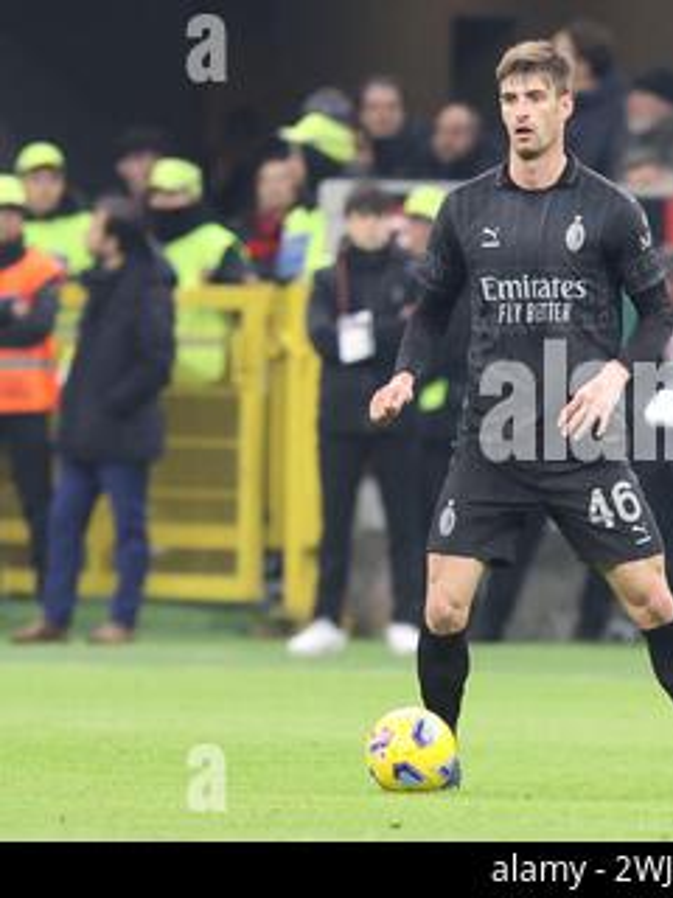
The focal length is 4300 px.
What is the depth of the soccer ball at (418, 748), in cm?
1359.4
